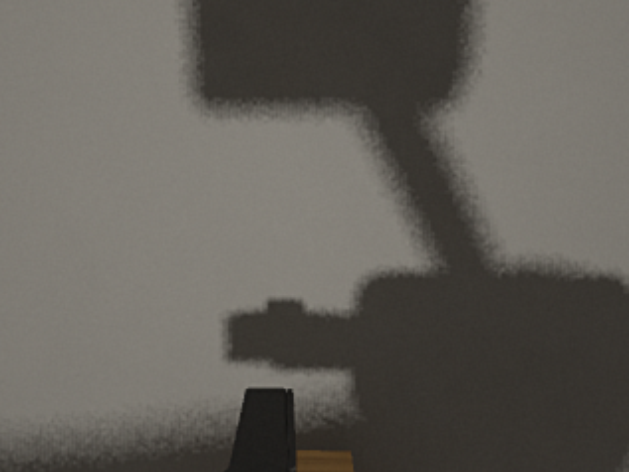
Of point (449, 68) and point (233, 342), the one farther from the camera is point (233, 342).
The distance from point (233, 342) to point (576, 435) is 12.1 cm.
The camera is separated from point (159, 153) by 15.9 cm.
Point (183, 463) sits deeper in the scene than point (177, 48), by 5.1 cm.
